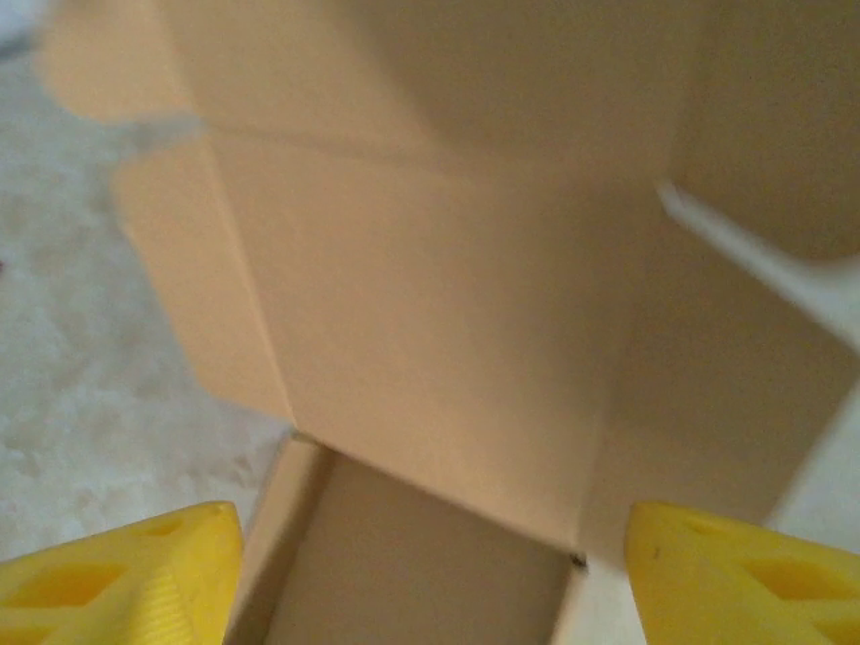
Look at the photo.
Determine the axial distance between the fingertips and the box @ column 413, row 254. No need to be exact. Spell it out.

eight centimetres

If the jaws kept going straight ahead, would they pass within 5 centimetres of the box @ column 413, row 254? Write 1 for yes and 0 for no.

1

